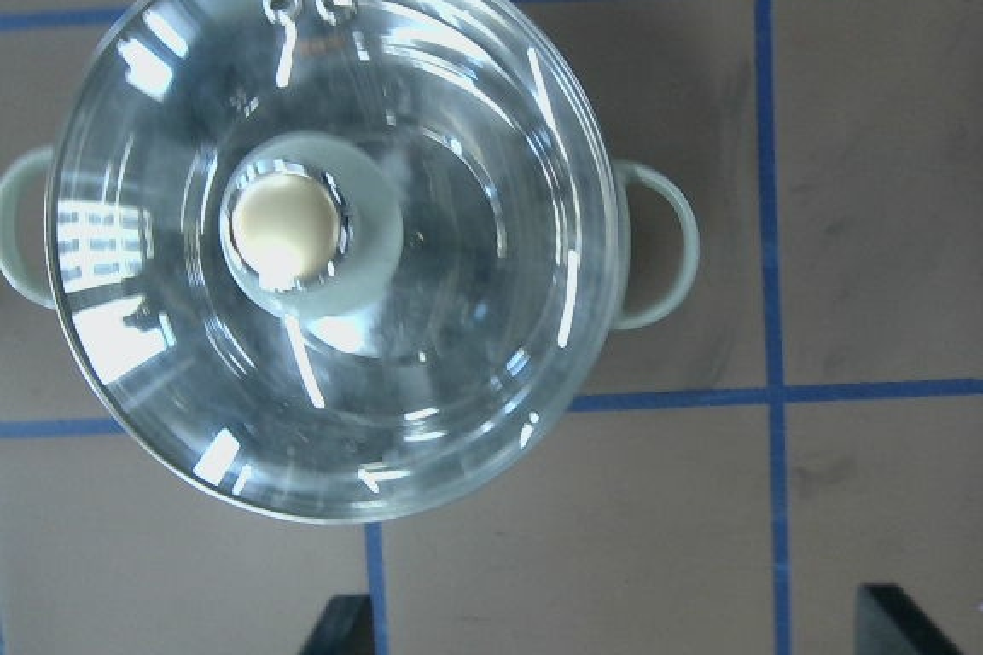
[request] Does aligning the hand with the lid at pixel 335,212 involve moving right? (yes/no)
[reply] No
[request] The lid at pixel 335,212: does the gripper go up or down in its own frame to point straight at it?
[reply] up
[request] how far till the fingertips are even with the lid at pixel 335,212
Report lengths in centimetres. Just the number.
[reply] 14.4
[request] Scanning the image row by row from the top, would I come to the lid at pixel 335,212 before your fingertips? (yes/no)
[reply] Yes
